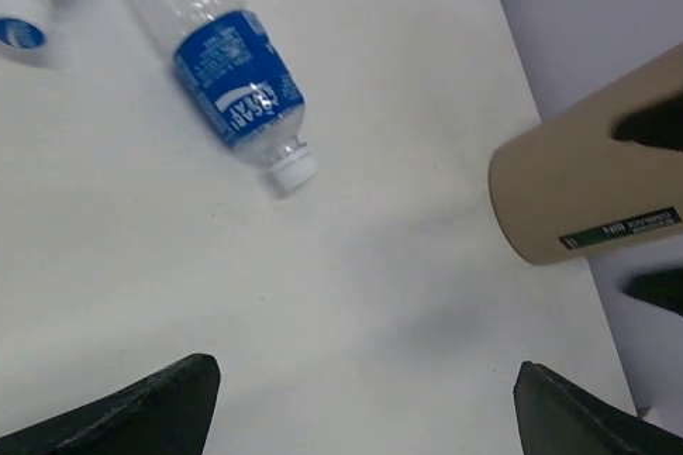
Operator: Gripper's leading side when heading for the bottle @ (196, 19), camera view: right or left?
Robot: left
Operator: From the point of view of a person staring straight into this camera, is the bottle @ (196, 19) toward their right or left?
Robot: right
